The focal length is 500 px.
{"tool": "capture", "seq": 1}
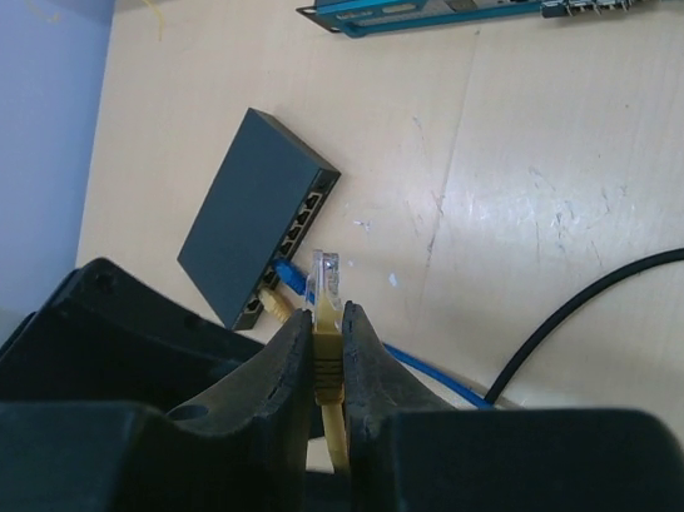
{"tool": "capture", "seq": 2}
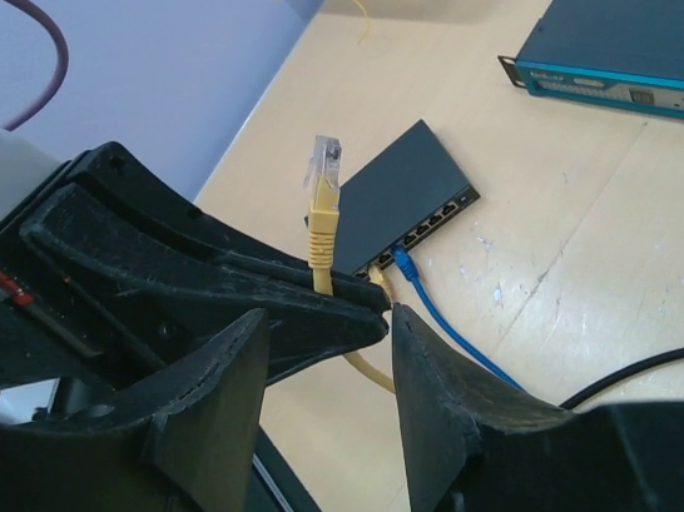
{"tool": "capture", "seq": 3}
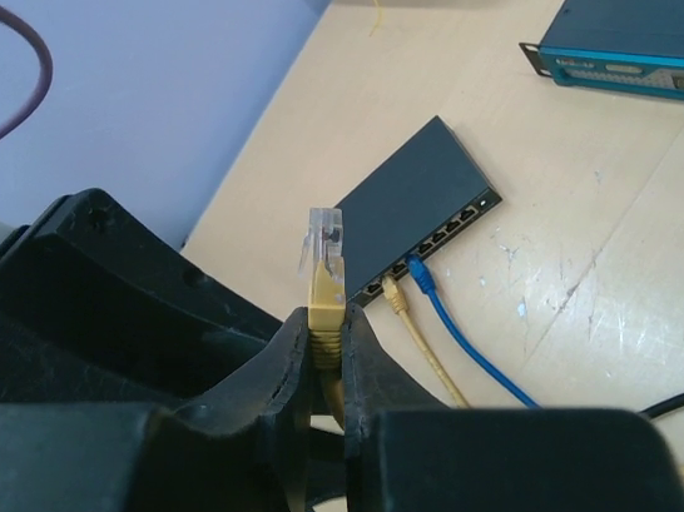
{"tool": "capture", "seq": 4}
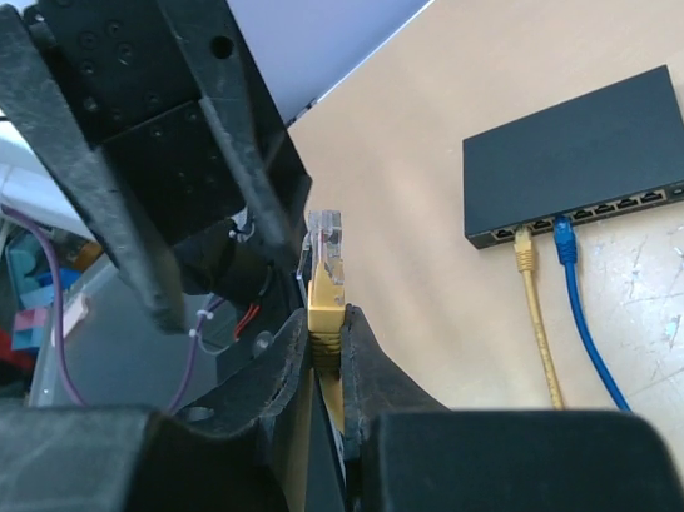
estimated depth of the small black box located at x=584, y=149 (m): 0.354
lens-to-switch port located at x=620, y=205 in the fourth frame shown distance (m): 0.333
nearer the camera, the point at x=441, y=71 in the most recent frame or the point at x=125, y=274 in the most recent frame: point at x=125, y=274 in the most recent frame
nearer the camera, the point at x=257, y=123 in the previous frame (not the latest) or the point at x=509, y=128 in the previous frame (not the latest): point at x=509, y=128 in the previous frame (not the latest)
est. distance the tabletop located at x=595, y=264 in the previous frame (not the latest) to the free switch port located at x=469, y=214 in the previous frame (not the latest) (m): 0.104
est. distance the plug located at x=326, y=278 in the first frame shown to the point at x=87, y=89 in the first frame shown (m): 0.658
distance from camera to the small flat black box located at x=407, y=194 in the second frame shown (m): 0.447
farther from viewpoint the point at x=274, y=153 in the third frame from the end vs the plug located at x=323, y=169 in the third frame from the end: point at x=274, y=153 in the third frame from the end
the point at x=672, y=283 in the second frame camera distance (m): 0.314
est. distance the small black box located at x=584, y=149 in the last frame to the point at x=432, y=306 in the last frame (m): 0.165
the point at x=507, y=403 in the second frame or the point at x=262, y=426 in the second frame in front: point at x=507, y=403 in the second frame
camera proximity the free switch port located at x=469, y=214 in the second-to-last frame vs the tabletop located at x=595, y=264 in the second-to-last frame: tabletop
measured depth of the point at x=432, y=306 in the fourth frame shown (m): 0.410
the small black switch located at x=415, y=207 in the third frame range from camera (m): 0.414
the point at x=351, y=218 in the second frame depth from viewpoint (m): 0.480
